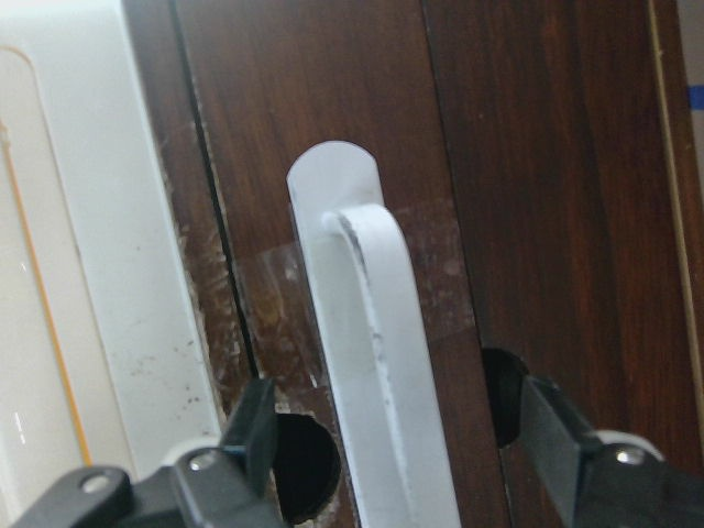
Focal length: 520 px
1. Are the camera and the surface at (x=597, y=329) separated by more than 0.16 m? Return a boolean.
true
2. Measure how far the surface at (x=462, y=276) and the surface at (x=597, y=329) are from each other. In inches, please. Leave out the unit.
2.6
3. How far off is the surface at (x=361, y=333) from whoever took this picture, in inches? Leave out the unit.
6.4
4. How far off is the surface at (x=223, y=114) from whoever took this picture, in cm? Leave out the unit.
15.7
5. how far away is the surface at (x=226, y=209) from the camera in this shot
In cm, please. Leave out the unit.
15.8
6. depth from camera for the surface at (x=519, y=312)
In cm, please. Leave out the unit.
19.4
